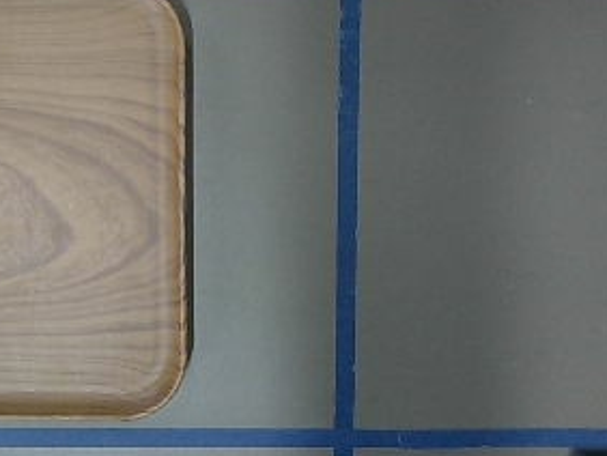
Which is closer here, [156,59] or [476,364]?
[156,59]

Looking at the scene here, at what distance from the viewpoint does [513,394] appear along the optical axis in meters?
0.541

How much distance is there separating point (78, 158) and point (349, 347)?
0.554 feet

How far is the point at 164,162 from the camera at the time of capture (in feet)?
1.619

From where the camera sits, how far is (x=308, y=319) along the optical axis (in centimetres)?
52.2

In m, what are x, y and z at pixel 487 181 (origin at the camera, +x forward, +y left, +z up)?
(0.513, -0.091, 0.024)

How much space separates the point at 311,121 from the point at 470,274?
11.2 centimetres

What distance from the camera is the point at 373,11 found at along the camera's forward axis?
48.7 cm

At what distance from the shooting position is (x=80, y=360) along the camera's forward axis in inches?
20.25

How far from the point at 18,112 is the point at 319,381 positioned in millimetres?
206

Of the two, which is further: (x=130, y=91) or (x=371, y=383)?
(x=371, y=383)

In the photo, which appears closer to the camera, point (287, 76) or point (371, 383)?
point (287, 76)

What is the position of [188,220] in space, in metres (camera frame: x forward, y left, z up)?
(0.501, 0.058, 0.004)

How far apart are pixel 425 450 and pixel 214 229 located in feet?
0.526

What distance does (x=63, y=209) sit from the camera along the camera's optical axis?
495mm

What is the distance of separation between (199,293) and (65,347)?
74 mm

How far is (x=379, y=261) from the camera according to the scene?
1.699ft

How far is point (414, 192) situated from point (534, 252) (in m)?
0.068

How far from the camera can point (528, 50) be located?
49.9cm

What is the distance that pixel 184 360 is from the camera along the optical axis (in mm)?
513

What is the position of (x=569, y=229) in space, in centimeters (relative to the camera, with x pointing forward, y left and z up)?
(52.3, -13.2, 0.1)
